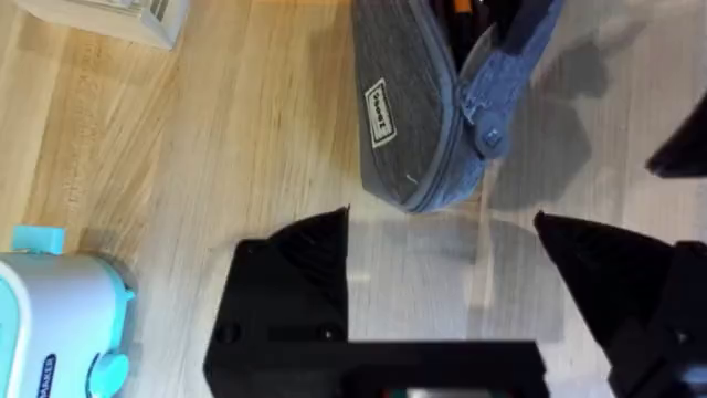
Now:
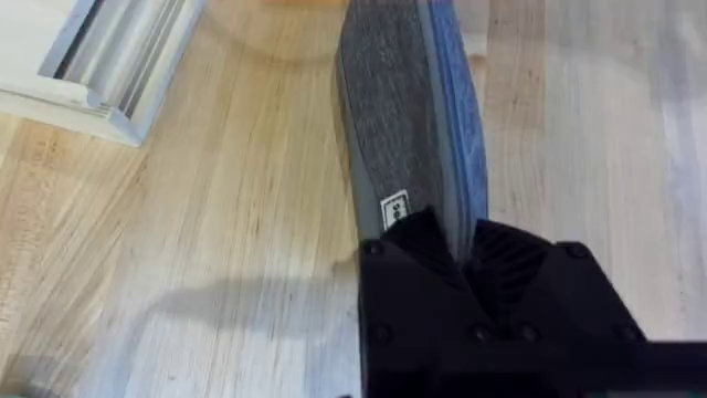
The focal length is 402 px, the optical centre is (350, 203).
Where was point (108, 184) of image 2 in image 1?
[147, 85]
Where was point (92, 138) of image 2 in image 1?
[130, 44]
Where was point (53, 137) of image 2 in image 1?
[97, 44]
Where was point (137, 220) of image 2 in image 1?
[174, 116]
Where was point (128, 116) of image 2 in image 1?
[159, 19]
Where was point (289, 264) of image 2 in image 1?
[308, 154]
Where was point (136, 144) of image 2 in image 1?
[168, 46]
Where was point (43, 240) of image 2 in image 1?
[98, 135]
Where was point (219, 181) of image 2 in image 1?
[243, 80]
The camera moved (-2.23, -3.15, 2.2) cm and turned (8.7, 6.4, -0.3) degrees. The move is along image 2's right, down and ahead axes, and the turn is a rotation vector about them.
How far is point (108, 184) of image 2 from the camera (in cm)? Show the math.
Match in image 1: (147, 85)
Lens distortion: small
Corrected for the turn = (147, 85) rotated by (-8.7, -6.4, 0.3) degrees = (96, 142)
Parallax in y = 142 - 184 = -42 px
Pixels from centre = 142 - 203 = -61 px
Depth = (focal length × move down - pixels from centre × move ahead) / parallax = (402 × (-3.15) - (-61) × 2.2) / (-42) = (-1266.3 - (-134.2)) / (-42) = -1132.1 / (-42) = 27.0 cm
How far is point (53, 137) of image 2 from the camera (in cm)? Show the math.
Match in image 1: (97, 44)
Lens distortion: small
Corrected for the turn = (97, 44) rotated by (-8.7, -6.4, 0.3) degrees = (45, 100)
Parallax in y = 100 - 137 = -37 px
Pixels from centre = 100 - 203 = -103 px
Depth = (focal length × move down - pixels from centre × move ahead) / parallax = (402 × (-3.15) - (-103) × 2.2) / (-37) = (-1266.3 - (-226.6)) / (-37) = -1039.7 / (-37) = 28.1 cm
